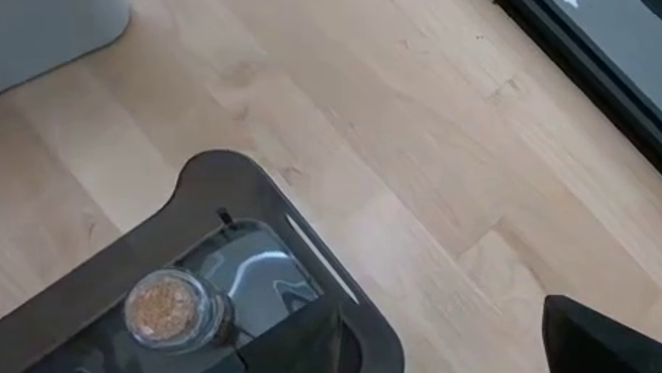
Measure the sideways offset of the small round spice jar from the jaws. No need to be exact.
Left 11 centimeters.

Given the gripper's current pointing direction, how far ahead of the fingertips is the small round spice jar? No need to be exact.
9 centimeters.

